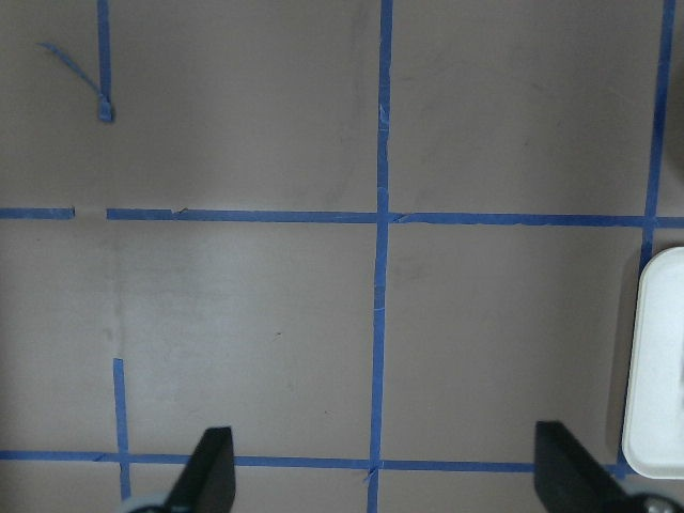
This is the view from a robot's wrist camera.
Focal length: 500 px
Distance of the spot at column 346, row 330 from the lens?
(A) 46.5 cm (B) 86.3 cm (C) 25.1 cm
(A) 46.5 cm
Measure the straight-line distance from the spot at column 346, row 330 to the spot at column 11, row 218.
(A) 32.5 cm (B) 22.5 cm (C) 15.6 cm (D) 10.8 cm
(A) 32.5 cm
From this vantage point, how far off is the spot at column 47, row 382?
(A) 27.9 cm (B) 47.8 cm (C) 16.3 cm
(B) 47.8 cm
